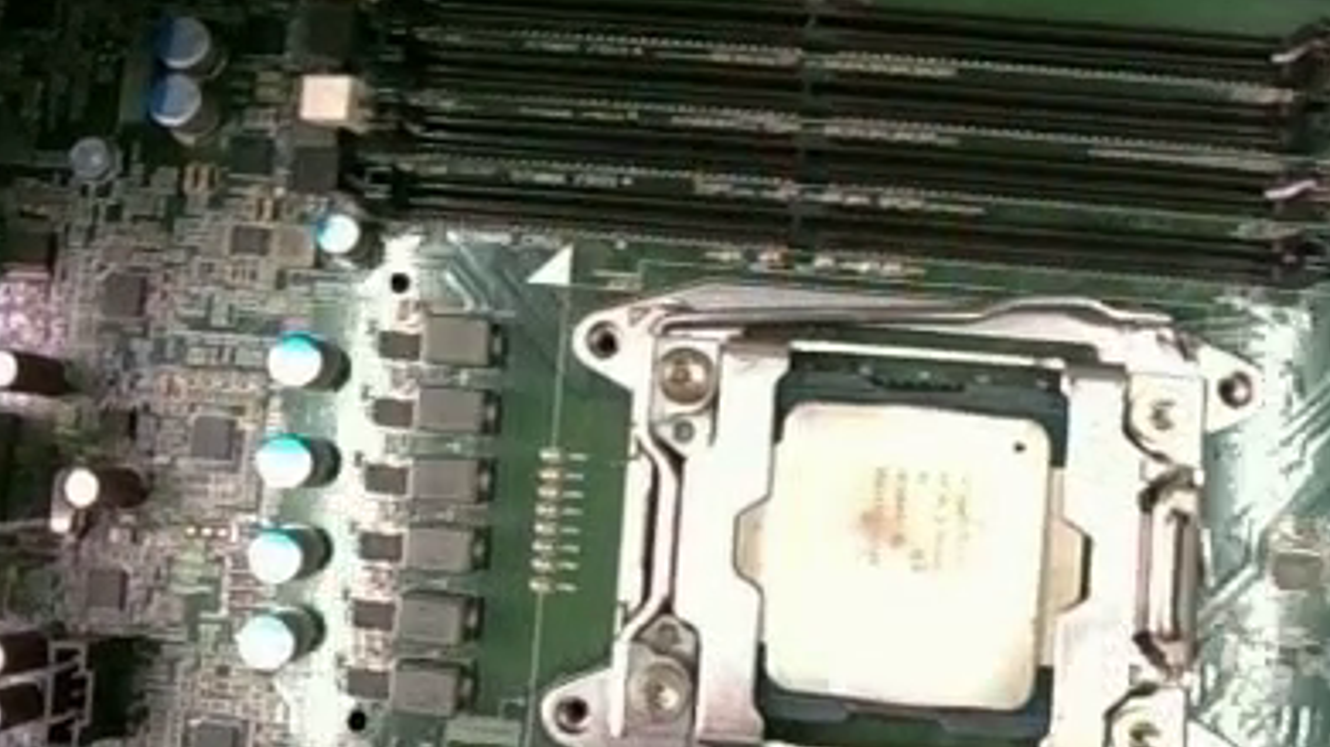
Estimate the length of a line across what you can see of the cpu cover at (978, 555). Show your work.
Actual span ~ 8.3 cm
Edges: (626, 539), (1198, 566)
Span in pixels = sqrt((1198 - 626)**2 + (566 - 539)**2) = 573 px
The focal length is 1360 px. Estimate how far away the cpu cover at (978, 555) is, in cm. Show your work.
Depth = focal length * actual span / span in pixels = 1360 * 8.3 / 573 = 19.7 cm
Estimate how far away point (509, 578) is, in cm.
20.3
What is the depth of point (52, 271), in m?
0.21
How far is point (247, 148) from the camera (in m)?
0.21
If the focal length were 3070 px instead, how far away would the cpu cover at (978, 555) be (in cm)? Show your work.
Depth = focal length * actual span / span in pixels = 3070 * 8.3 / 573 = 44.5 cm
